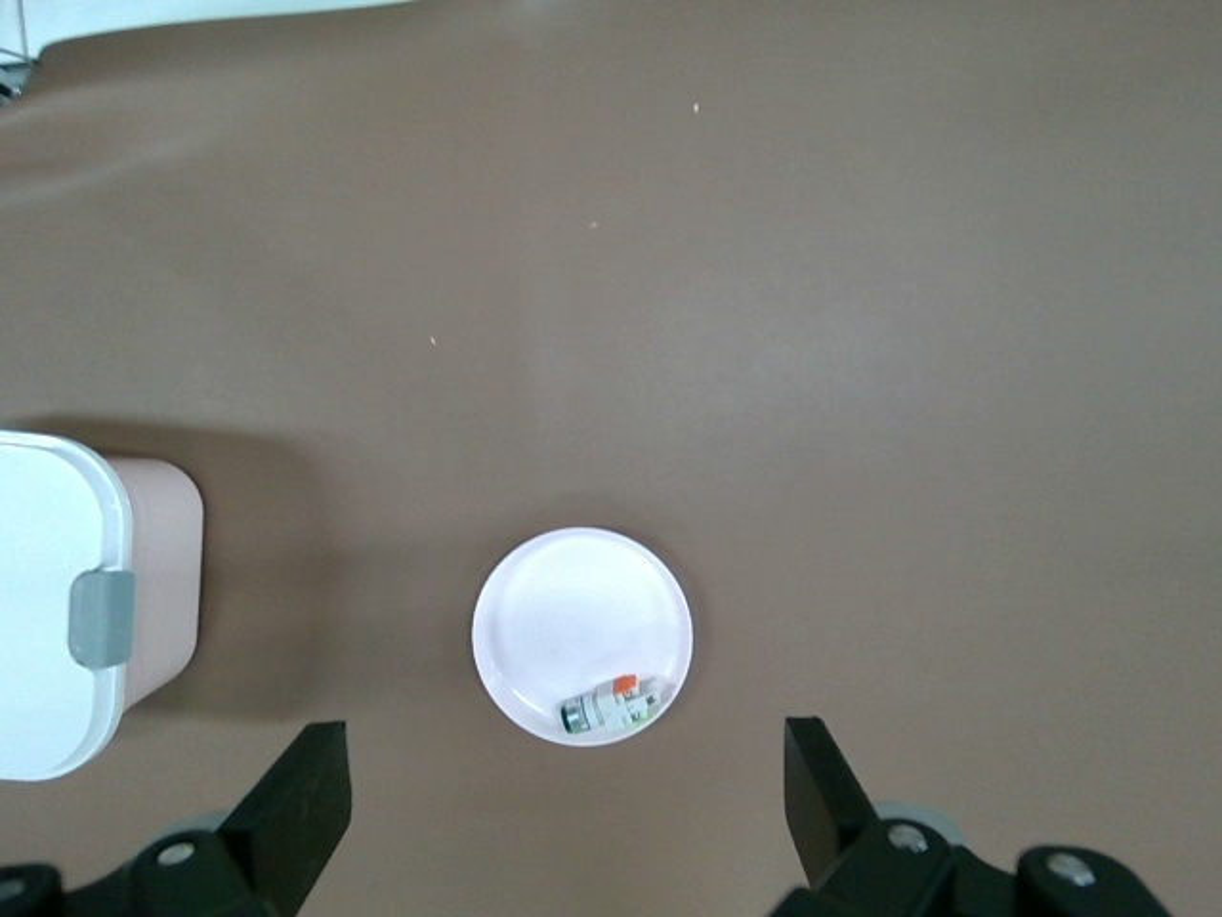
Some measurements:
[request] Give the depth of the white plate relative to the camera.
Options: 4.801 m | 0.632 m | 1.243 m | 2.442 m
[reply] 0.632 m
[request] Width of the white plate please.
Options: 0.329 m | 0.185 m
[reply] 0.185 m
